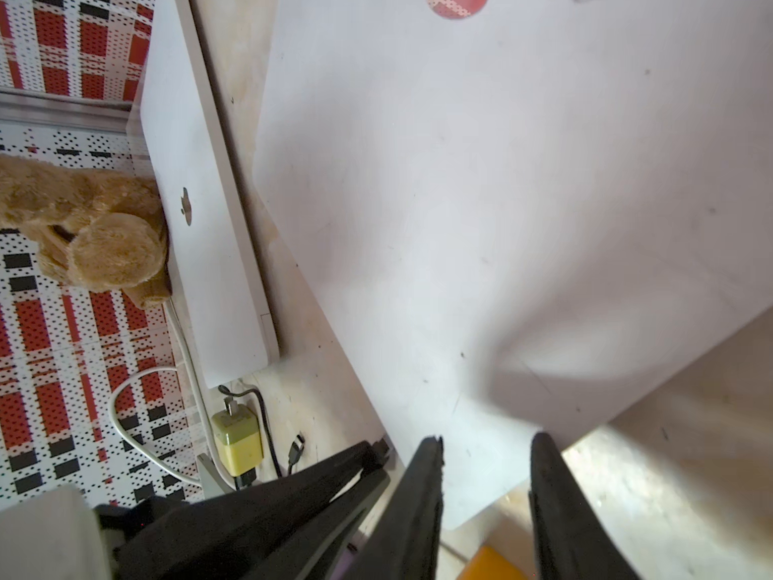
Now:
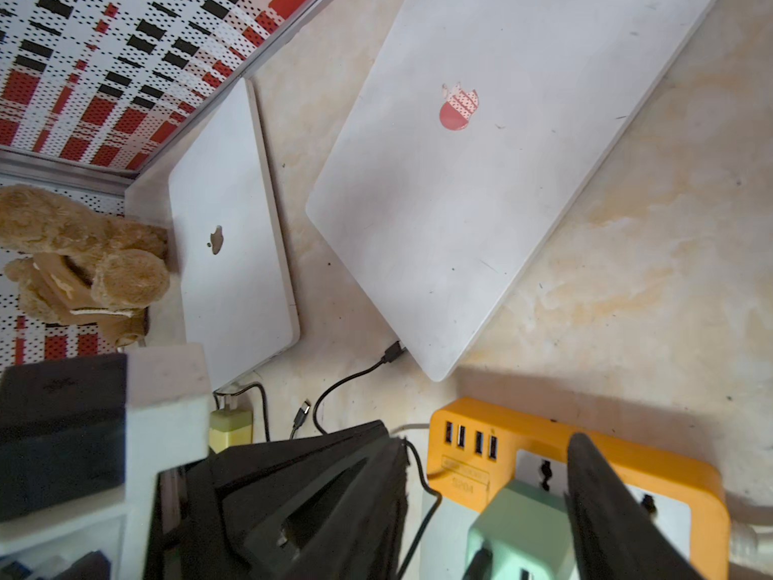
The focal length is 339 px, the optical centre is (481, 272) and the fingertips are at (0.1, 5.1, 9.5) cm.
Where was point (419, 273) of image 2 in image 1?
[404, 338]
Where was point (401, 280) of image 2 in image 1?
[378, 339]
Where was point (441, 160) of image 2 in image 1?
[433, 95]
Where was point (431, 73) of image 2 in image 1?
out of view
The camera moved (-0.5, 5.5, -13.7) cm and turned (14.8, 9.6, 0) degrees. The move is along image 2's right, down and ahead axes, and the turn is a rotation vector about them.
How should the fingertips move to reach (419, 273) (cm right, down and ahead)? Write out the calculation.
In image 1: (404, 338)
Lens distortion: small
Corrected for the turn = (404, 338) rotated by (-14.8, -9.6, 0) degrees = (330, 443)
Parallax in y = 443 − 273 = 170 px
Pixels from centre = 443 − 272 = 171 px
Depth = (focal length × move down − pixels from centre × move ahead) / parallax = (339 × 5.5 − 171 × (-13.7)) / 170 = (1864.5 − (-2342.7)) / 170 = 4207.2 / 170 = 24.7 cm
Right of the camera = (x − centre x) × depth / focal length = (419 − 481) × 24.7 / 339 = -4.5 cm
Down from the camera = (y − centre y) × depth / focal length = (273 − 272) × 24.7 / 339 = 0.1 cm
From the fingertips = (right, down, depth) − fingertips = (-4.5, 0.1, 24.7) − (0.1, 5.1, 9.5) = (-4.6, -5.0, 15.2) cm
Would closing now pinch that exact spot? no
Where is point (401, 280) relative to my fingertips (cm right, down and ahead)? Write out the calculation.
In image 1: (378, 339)
Lens distortion: small
Corrected for the turn = (378, 339) rotated by (-14.8, -9.6, 0) degrees = (298, 446)
Parallax in y = 446 − 280 = 166 px
Pixels from centre = 446 − 272 = 174 px
Depth = (focal length × move down − pixels from centre × move ahead) / parallax = (339 × 5.5 − 174 × (-13.7)) / 166 = (1864.5 − (-2383.8)) / 166 = 4248.3 / 166 = 25.6 cm
Right of the camera = (x − centre x) × depth / focal length = (401 − 481) × 25.6 / 339 = -6.0 cm
Down from the camera = (y − centre y) × depth / focal length = (280 − 272) × 25.6 / 339 = 0.6 cm
From the fingertips = (right, down, depth) − fingertips = (-6.0, 0.6, 25.6) − (0.1, 5.1, 9.5) = (-6.1, -4.5, 16.1) cm
Would closing now pinch that exact spot? no
